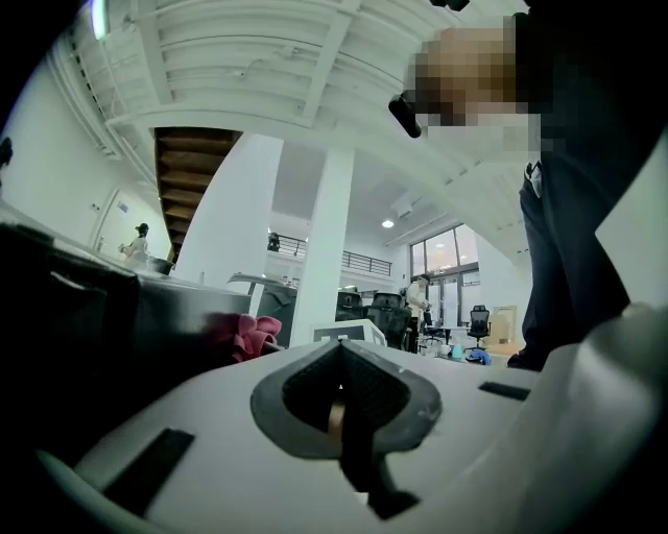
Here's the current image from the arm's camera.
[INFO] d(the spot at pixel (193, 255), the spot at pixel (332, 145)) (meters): 1.42
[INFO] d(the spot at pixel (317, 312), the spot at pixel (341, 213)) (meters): 0.66
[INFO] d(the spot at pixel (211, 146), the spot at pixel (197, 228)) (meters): 1.32
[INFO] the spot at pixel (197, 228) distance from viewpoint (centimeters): 91
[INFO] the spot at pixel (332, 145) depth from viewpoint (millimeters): 1184
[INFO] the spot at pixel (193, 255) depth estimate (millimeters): 922
